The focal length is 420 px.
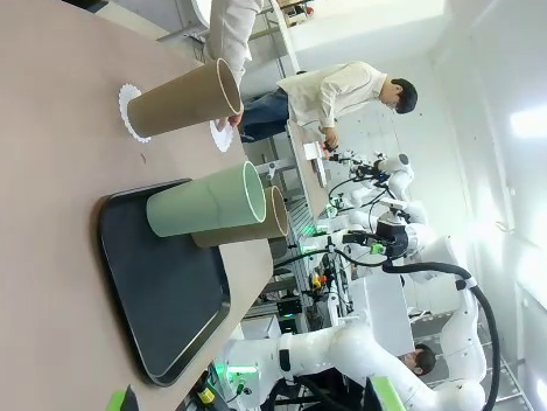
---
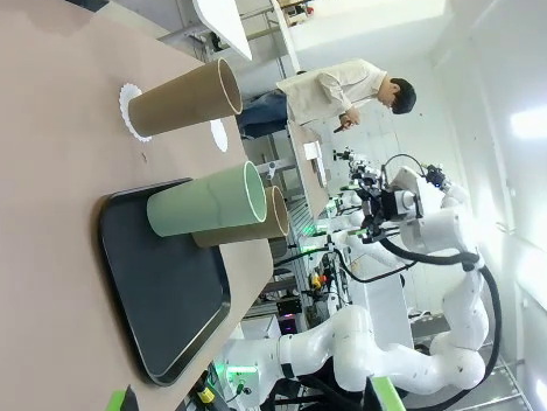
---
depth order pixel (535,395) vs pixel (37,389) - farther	pixel (535,395)
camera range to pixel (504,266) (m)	4.1
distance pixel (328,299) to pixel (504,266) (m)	2.6
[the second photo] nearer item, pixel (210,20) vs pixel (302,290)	pixel (210,20)
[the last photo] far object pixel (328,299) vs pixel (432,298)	pixel (432,298)
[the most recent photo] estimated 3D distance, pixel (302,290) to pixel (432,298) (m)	3.3
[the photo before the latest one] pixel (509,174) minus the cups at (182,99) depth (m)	3.1
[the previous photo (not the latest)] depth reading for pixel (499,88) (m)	3.5
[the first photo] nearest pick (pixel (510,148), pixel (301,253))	pixel (301,253)
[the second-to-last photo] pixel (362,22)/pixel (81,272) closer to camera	pixel (81,272)
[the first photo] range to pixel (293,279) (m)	2.8
